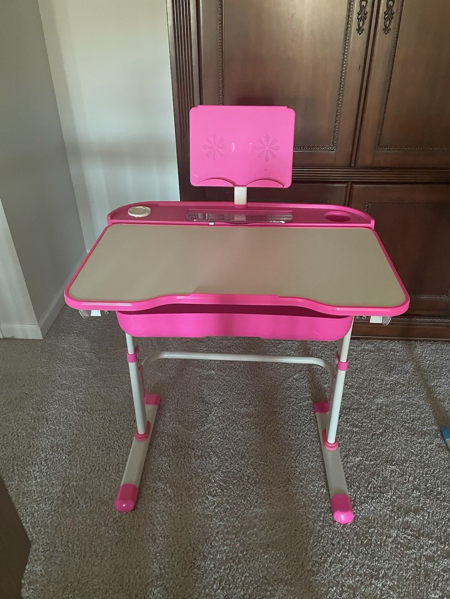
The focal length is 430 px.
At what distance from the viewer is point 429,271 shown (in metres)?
1.83

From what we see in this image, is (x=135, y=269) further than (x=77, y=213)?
No

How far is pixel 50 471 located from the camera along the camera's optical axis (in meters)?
1.40

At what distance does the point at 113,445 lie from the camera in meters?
1.49

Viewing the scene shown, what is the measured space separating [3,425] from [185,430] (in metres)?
0.67

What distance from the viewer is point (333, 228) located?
4.04ft

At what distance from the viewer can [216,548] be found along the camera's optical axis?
3.92 ft

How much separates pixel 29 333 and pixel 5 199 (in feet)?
2.07

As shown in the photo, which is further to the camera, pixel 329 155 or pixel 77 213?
pixel 77 213

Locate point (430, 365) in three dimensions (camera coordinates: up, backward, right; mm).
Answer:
(-286, -1847, 882)

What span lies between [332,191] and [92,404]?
1.23 m

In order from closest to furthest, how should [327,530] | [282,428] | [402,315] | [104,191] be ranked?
[327,530]
[282,428]
[402,315]
[104,191]

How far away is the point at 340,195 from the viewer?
65.2 inches

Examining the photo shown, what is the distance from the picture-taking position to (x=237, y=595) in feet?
3.59

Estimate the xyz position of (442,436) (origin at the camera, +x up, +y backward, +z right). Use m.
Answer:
(-0.49, -1.52, 0.77)

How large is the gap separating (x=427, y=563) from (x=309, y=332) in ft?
2.39

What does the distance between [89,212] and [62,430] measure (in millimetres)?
1295

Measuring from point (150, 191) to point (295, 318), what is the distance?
152 centimetres

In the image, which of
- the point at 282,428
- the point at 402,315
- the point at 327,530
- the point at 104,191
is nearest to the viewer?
the point at 327,530

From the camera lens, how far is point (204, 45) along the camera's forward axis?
1414 mm

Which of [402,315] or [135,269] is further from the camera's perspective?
[402,315]

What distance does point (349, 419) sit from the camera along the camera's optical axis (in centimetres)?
159

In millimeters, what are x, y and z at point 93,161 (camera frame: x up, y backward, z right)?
(721, -2248, -688)
